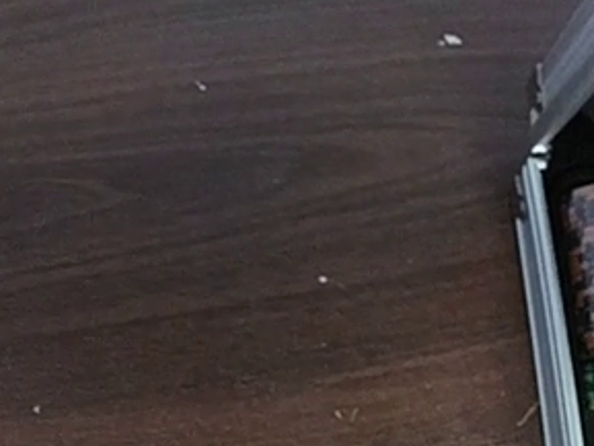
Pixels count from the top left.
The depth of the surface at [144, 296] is twenty-eight centimetres.
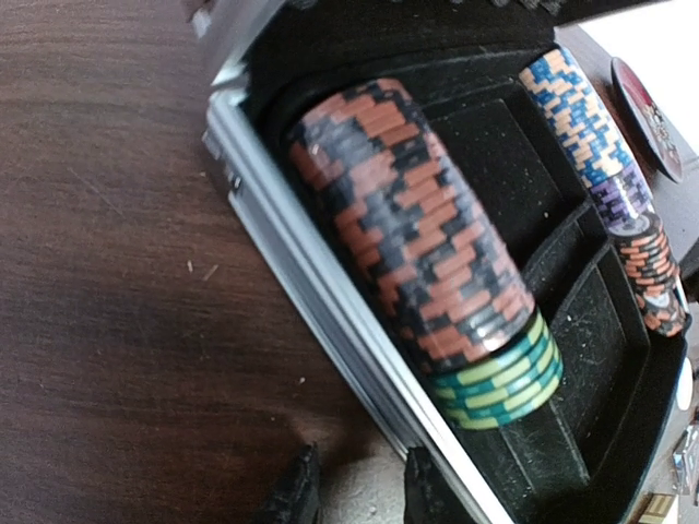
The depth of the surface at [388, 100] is nine centimetres.
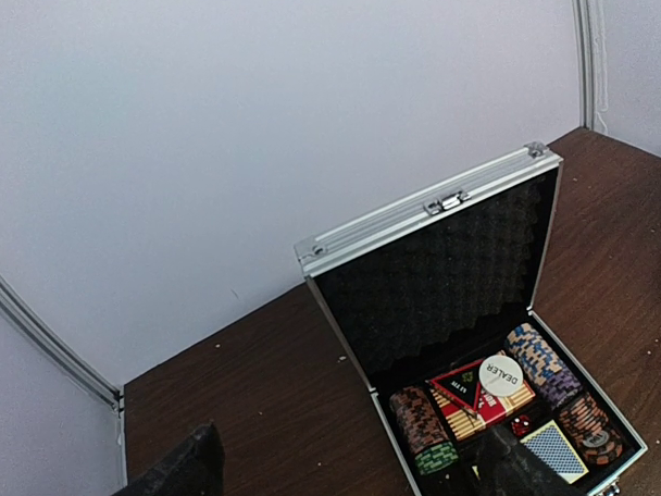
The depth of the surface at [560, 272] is forty-three centimetres.
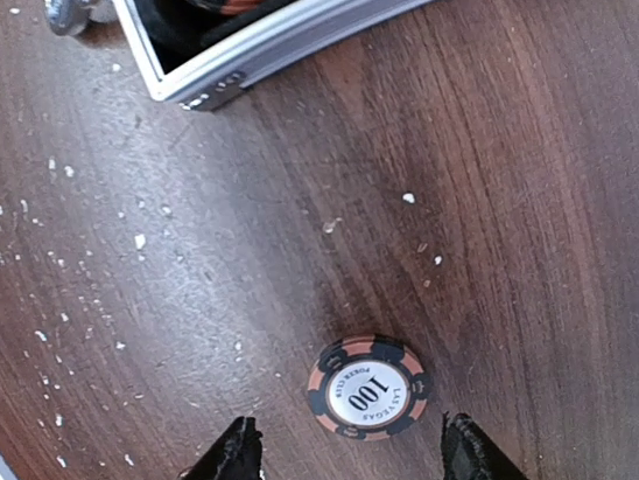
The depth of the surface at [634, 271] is eleven centimetres.
